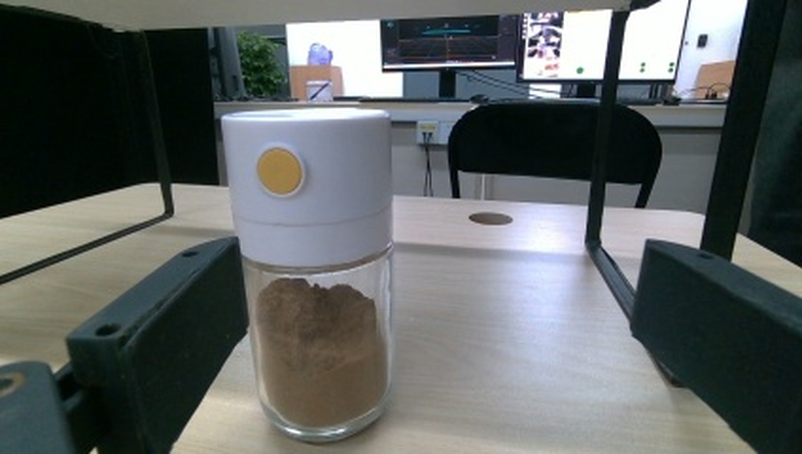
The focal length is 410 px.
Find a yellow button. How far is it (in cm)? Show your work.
Position in the image: (278, 169)
Edges: (279, 148), (279, 193)
Size in pixels = 193 - 148 = 45 px
Real size: about 1.4 cm
Depth = focal length * real size / size in pixels = 410 * 1.4 / 45 = 12.8 cm
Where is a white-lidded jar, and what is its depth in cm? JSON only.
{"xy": [307, 156], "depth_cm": 12.5}
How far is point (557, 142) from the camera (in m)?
0.856
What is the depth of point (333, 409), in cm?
15.9
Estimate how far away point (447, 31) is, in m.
1.755
